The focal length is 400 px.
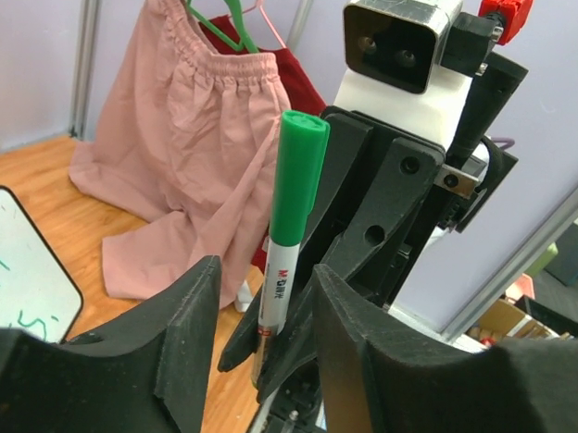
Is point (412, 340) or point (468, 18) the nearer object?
point (412, 340)

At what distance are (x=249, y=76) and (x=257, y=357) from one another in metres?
0.449

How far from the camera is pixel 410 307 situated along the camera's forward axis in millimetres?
899

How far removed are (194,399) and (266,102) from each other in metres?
0.471

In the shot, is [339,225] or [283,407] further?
[283,407]

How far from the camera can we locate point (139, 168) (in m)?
0.834

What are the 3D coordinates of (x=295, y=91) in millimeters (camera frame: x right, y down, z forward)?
(7, -168, 537)

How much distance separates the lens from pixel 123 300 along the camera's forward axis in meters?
0.632

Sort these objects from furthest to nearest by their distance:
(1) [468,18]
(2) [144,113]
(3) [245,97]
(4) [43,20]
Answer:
(4) [43,20], (2) [144,113], (3) [245,97], (1) [468,18]

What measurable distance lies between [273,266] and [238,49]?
489mm

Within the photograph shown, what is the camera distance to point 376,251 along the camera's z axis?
0.561 ft

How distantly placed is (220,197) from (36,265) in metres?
0.277

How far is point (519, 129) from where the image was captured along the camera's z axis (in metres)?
0.687

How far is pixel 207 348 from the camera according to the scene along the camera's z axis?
117 millimetres

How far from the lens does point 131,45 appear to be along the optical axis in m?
0.726

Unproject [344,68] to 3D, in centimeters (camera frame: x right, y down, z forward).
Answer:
(10.0, -27.2, 74.0)

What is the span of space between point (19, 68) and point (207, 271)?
0.885 meters

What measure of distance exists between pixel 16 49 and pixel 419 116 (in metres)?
0.859

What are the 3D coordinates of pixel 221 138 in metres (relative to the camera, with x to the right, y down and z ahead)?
(-0.100, -0.115, 0.587)

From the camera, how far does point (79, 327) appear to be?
0.566m

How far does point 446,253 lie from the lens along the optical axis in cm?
81.8

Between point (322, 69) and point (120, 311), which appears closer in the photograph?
point (120, 311)

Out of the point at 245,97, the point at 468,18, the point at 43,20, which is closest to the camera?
the point at 468,18
